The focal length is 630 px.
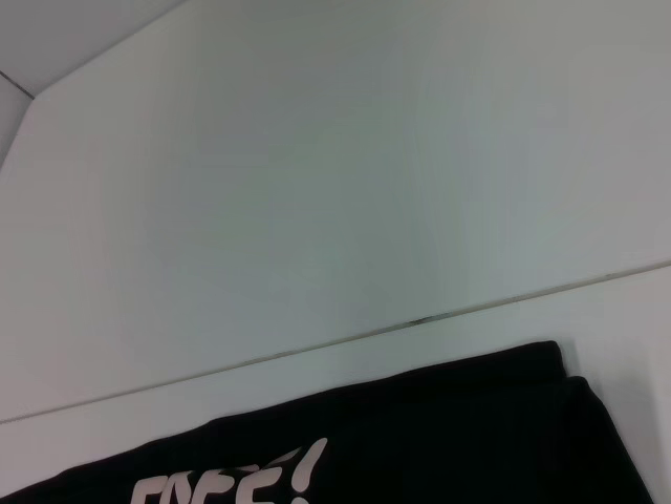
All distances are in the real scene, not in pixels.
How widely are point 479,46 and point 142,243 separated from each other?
0.374m

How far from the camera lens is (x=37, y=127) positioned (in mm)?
994

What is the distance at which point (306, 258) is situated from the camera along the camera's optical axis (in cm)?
49.7

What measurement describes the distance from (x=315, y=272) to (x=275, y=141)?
180mm

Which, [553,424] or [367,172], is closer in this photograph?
[553,424]

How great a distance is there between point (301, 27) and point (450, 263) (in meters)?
0.393

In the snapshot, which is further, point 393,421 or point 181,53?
point 181,53

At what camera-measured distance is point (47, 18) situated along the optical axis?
94.6 cm

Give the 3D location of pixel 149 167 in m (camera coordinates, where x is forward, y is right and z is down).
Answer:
(0.724, -0.219, -0.098)

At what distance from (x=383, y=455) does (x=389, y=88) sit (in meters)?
0.322

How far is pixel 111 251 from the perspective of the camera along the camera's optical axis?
0.673 metres

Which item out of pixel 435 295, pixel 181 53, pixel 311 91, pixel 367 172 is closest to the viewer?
pixel 435 295

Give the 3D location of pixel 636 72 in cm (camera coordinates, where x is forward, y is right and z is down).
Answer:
(41.3, 19.0, -11.6)

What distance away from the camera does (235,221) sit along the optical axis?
57.7cm

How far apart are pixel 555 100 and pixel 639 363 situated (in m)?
0.200

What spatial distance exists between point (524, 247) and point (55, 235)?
23.24 inches

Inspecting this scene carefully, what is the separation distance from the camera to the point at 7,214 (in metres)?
0.882

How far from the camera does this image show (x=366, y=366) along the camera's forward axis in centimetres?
41.2

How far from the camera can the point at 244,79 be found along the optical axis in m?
0.707

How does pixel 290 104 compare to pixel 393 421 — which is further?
pixel 290 104

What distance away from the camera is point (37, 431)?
58.1 cm

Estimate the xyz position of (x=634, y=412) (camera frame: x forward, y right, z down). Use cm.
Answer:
(31.0, 14.1, 7.6)

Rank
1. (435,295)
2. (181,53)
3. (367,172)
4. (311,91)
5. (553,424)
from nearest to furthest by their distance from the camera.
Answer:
(553,424), (435,295), (367,172), (311,91), (181,53)
